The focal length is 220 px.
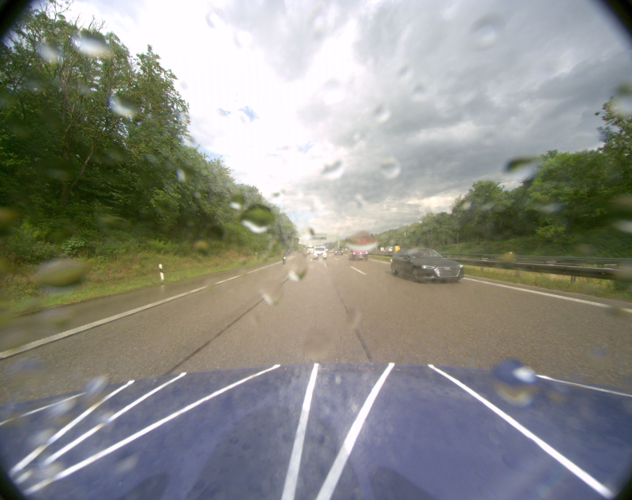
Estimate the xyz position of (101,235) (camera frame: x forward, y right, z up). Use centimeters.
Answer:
(1488, -1449, 113)

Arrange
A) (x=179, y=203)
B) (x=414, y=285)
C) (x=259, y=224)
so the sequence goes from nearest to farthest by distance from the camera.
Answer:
(x=414, y=285)
(x=179, y=203)
(x=259, y=224)

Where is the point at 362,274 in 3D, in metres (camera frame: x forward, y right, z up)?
(13.76, 2.80, -1.36)

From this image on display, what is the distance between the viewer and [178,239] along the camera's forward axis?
23510 mm

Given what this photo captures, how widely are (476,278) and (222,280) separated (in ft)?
43.8

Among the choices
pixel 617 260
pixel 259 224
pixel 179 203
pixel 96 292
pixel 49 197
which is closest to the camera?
pixel 96 292

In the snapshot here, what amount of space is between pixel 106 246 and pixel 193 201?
30.8 feet

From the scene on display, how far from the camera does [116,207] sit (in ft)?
62.6

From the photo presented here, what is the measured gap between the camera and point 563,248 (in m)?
29.7

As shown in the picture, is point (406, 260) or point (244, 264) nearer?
point (406, 260)

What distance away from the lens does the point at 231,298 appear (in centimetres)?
793

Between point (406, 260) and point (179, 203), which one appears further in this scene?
point (179, 203)

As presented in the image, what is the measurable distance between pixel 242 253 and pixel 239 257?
6.75 feet

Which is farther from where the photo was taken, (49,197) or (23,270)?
(49,197)

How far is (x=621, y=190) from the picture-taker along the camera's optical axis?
2743 cm

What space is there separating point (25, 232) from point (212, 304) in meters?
11.6

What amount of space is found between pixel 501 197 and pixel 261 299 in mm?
66906

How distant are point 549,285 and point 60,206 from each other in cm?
2584

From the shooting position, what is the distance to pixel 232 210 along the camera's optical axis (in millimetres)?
29336

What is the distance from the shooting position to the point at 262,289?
31.1 ft

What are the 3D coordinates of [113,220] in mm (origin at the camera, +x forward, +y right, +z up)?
(15408, -14137, 2196)

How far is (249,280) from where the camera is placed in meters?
12.5

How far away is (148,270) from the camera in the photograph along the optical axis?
14794mm
